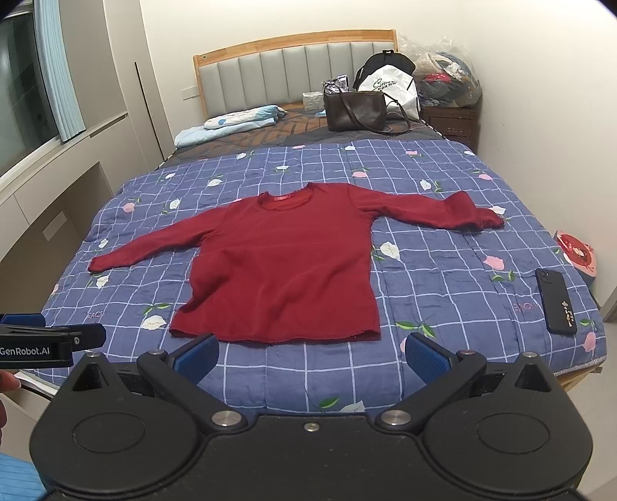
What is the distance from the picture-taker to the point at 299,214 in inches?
28.48

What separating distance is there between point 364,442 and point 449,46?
8.507 feet

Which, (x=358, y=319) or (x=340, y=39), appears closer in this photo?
(x=358, y=319)

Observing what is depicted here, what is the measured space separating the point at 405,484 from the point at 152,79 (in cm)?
270.0

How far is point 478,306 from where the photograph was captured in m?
0.445

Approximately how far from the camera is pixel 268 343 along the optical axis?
456mm

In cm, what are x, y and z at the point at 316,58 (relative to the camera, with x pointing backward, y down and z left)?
(-161.9, -143.5, -2.5)

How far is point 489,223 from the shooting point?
0.598 meters

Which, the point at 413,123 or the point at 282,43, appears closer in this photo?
the point at 413,123

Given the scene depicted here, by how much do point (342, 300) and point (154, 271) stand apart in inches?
18.38

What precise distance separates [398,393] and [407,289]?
196 mm

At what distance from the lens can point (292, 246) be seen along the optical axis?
24.03 inches

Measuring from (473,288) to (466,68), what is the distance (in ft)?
6.600

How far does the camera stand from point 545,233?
56.8 cm

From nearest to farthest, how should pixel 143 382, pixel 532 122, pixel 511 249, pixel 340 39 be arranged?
1. pixel 143 382
2. pixel 511 249
3. pixel 532 122
4. pixel 340 39

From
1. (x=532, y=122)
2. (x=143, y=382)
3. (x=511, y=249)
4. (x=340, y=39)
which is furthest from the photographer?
(x=340, y=39)

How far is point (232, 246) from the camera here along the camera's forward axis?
2.123ft

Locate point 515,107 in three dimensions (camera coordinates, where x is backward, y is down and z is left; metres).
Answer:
(-1.330, -1.042, -1.334)

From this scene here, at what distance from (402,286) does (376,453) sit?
0.489 metres

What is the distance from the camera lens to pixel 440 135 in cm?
119.2

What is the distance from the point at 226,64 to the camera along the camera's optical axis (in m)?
1.610

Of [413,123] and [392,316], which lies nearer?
[392,316]

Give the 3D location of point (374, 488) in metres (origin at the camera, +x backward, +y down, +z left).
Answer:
(-0.037, 0.038, -0.010)
